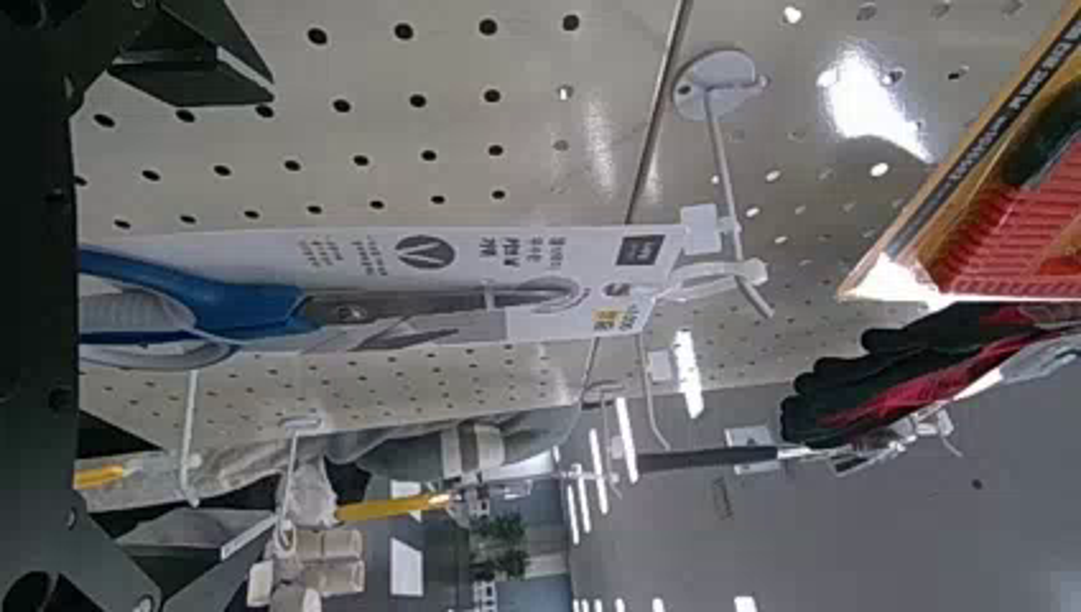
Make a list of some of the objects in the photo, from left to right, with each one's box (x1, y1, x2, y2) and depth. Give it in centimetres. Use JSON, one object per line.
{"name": "yellow handled tool", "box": [74, 464, 127, 490], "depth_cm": 31.0}
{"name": "blue handled scissors", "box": [79, 247, 571, 370], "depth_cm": 16.1}
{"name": "white roller", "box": [296, 530, 324, 564], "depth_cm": 140.8}
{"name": "white roller", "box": [321, 528, 365, 561], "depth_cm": 144.0}
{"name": "yellow handled tool", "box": [337, 492, 451, 523], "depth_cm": 46.1}
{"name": "white metal display hook", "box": [673, 48, 773, 319], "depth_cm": 21.8}
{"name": "black and red glove", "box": [780, 303, 1081, 449], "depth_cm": 32.7}

